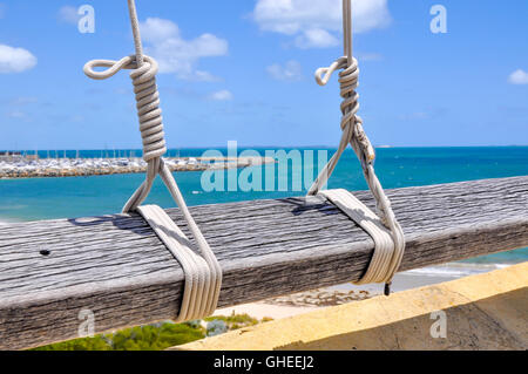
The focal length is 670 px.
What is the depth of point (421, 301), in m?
1.24
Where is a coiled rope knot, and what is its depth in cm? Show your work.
Position in the image: (367, 157)
Edges: (334, 61), (386, 293)
Span in the image = √((386 - 334)² + (293 - 61)²) = 238 px
Real span ≈ 33.9 cm
Distance = focal length · real span / span in the image = 670 · 33.9 / 238 = 95.4 cm
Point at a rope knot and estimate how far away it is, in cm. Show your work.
Position in the image: (142, 99)
Edges: (120, 60), (166, 151)
Span in the image = √((166 - 120)² + (151 - 60)²) = 102 px
Real span ≈ 14.0 cm
Distance = focal length · real span / span in the image = 670 · 14.0 / 102 = 92.0 cm
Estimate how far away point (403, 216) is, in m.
0.97
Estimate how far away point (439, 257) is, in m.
0.97
